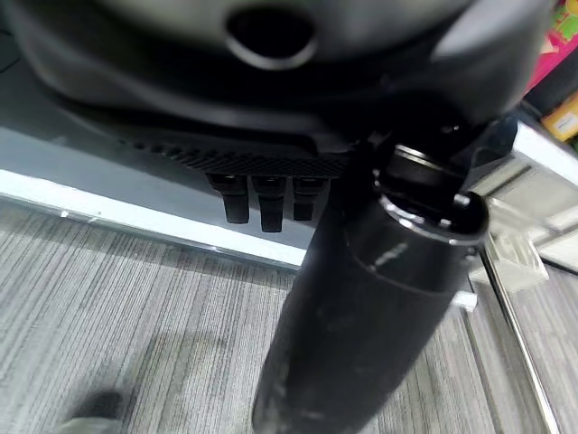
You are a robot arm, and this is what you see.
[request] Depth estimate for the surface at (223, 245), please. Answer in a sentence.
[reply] The camera sees the surface at (223, 245) at a depth of 47.5 centimeters.
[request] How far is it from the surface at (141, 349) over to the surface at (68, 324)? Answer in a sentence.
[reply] The actual distance between the surface at (141, 349) and the surface at (68, 324) is close to 12.2 centimeters.
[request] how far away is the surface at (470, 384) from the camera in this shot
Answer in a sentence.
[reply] The camera is separated from the surface at (470, 384) by 77.5 centimeters.
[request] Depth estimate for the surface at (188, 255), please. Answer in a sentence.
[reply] The distance from the camera to the surface at (188, 255) is 58.7 centimeters.
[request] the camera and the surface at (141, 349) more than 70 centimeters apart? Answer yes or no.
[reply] no
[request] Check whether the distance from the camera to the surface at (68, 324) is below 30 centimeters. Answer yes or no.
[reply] no
